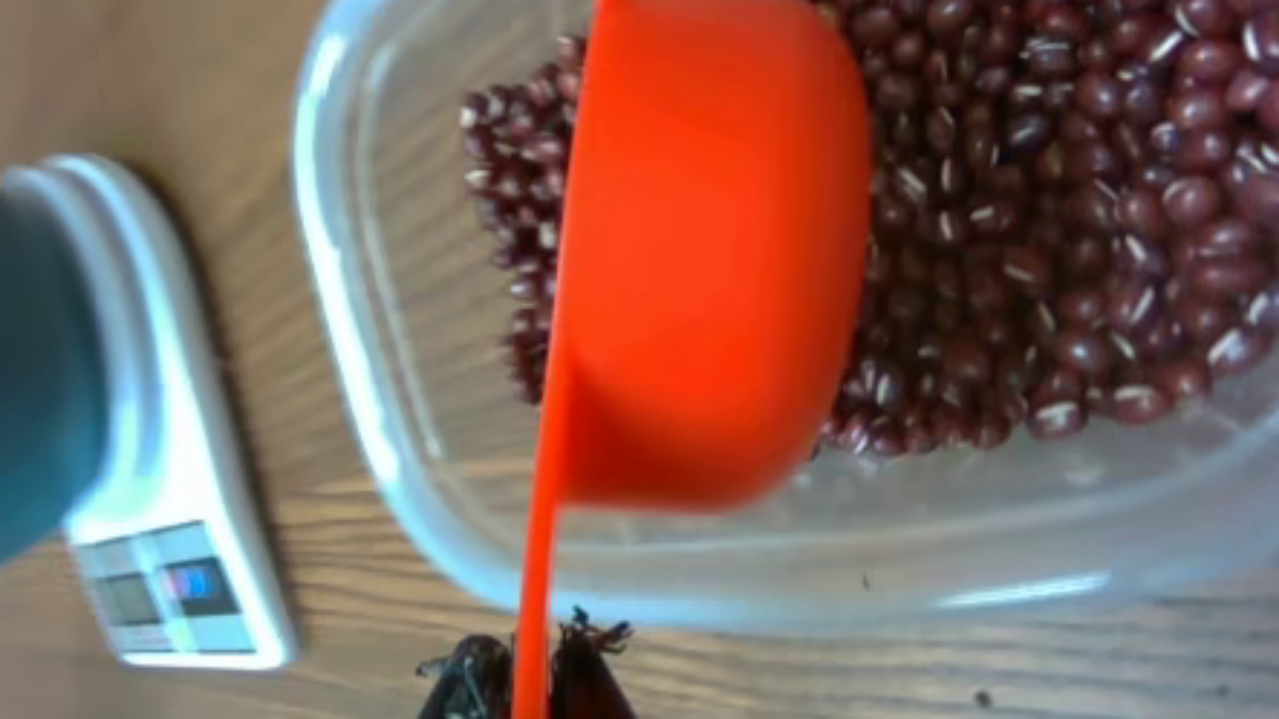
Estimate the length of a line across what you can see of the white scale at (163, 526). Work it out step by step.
True size ≈ 21.2 cm
Edge pixels: (60, 158), (202, 664)
Size in the image = √((202 - 60)² + (664 - 158)²) = 526 px
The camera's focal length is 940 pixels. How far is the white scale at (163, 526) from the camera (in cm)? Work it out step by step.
Distance from the camera = focal length × true size / size in the image = 940 × 21.2 / 526 = 37.9 cm
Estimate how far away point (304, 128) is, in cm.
17.3
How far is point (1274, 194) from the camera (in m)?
0.110
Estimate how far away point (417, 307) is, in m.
0.183
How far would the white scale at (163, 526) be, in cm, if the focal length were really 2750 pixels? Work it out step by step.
Distance from the camera = focal length × true size / size in the image = 2750 × 21.2 / 526 = 110.8 cm
